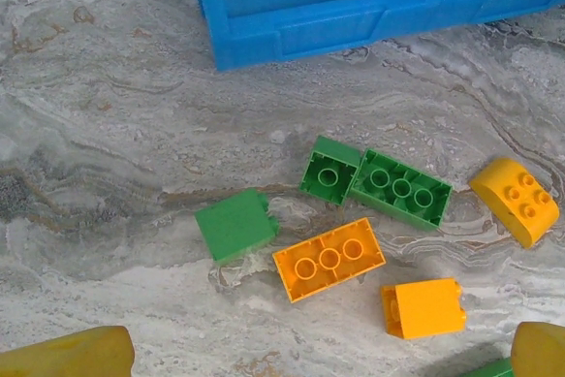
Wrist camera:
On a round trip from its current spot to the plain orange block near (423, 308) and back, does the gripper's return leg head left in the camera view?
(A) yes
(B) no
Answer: A
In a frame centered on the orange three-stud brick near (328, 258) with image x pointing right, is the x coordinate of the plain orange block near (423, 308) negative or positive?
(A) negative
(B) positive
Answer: B
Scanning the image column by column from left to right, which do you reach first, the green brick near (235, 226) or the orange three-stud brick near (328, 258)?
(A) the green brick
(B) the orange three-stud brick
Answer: A
